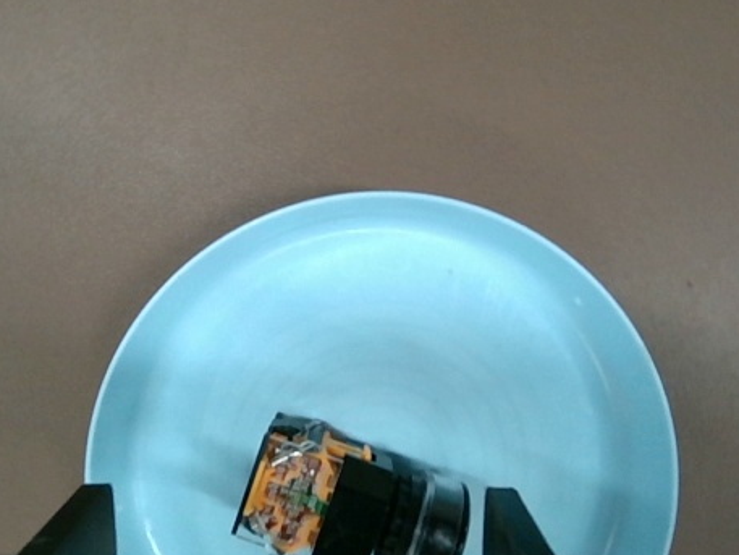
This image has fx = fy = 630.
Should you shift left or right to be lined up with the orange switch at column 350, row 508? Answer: From what I can see, right.
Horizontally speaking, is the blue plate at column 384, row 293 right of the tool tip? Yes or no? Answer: Yes
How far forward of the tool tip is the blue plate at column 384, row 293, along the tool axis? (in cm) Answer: That'd be 4.7 centimetres.
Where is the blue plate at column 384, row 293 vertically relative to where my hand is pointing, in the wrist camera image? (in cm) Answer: Target offset 5.5 centimetres up.
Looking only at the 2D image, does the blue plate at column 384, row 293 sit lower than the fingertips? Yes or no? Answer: No.
